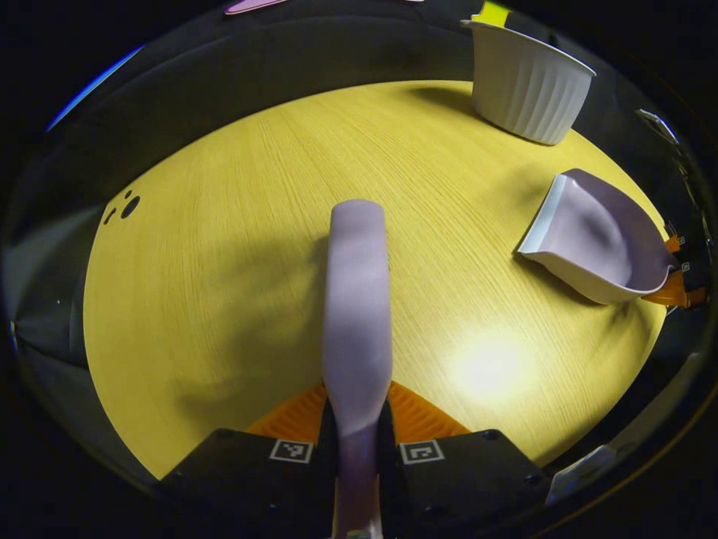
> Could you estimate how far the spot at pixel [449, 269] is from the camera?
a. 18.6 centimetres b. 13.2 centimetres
a.
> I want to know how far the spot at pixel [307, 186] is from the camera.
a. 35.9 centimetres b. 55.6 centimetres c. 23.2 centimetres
c.
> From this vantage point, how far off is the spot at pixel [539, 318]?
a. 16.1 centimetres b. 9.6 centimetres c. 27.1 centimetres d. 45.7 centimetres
a.
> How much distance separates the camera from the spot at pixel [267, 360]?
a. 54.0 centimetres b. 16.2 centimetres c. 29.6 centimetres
b.
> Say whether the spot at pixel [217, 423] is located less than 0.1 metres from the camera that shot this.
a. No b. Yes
a.
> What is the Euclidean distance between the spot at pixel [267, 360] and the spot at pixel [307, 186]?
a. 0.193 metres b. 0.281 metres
a.
